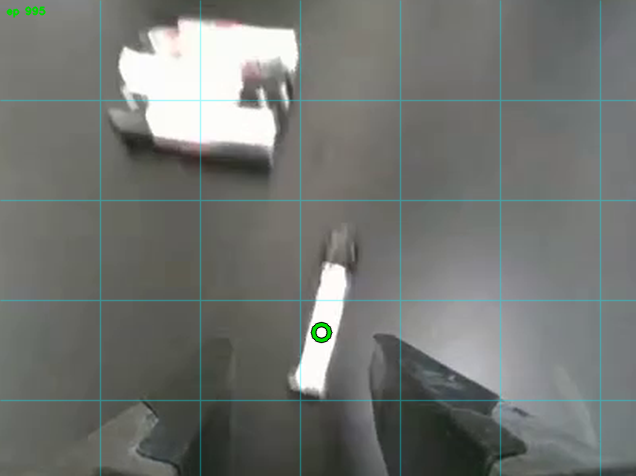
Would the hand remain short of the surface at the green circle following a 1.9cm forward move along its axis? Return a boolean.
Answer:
True
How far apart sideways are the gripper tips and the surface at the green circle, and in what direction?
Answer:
Right: 1.0cm
